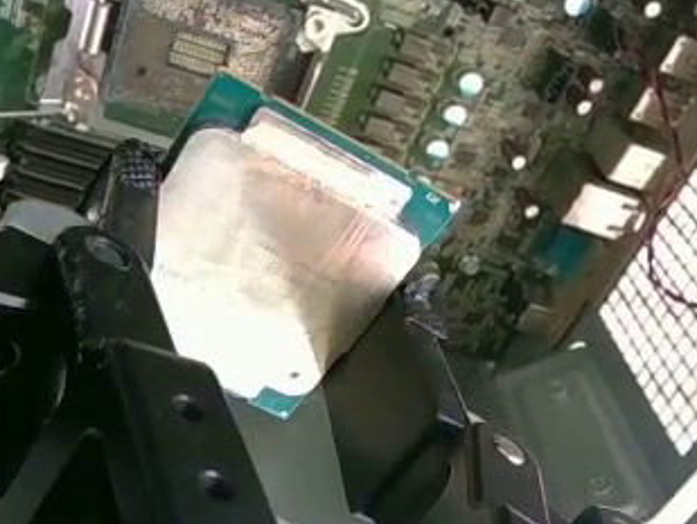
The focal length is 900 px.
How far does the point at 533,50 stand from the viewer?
0.325 metres

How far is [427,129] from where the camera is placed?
33.6 centimetres

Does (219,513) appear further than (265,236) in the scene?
No

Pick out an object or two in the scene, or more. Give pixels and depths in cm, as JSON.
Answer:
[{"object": "chip", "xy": [274, 260], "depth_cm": 14.4}]

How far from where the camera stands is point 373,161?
14.1 centimetres

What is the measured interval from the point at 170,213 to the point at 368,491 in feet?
0.169

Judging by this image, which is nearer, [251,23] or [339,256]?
[339,256]

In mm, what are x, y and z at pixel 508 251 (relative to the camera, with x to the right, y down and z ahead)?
(62, -3, 369)

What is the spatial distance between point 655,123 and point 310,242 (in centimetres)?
21.9

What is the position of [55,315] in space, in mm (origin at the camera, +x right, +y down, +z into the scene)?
(-34, 6, 101)

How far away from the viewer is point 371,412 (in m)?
0.141

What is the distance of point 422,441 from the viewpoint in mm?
127

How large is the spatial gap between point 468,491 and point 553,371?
0.752 feet

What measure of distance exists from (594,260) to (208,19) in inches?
6.58

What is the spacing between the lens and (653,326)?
312 mm

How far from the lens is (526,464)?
0.397 feet

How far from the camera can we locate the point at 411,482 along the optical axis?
0.124m

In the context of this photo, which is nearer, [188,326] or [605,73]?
[188,326]
